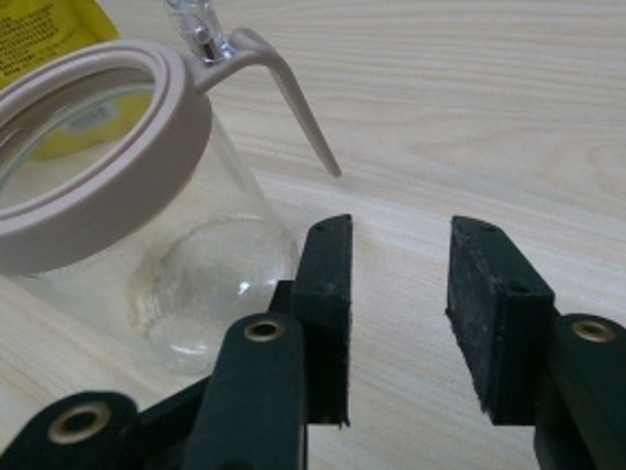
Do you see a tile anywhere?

no

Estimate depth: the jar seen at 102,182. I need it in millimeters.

115 mm

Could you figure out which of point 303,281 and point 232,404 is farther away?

point 303,281

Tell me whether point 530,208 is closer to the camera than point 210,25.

no

